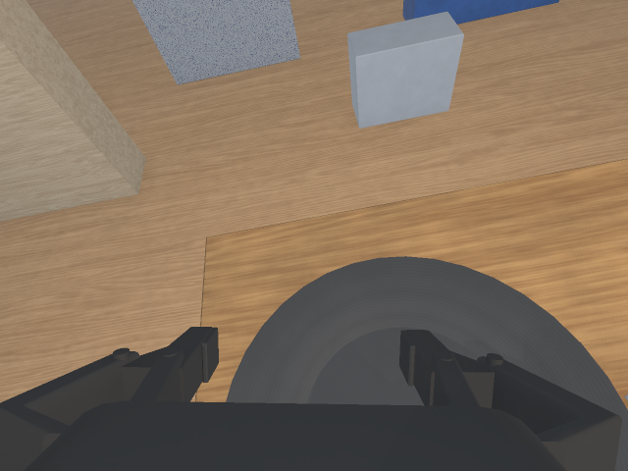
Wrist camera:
Say which is more distant from the camera: the surface at (x=218, y=78) or the plate at pixel (x=365, y=322).
the surface at (x=218, y=78)
What distance separates the surface at (x=588, y=46) from the camera?
approx. 1.71 m
Estimate depth: the surface at (x=84, y=244).
approx. 1.51 m
whether the surface at (x=586, y=276) is farther from the viewer than the surface at (x=535, y=121)
True or false?
false
Need depth of the surface at (x=106, y=258) from the camera.
approx. 1.45 m
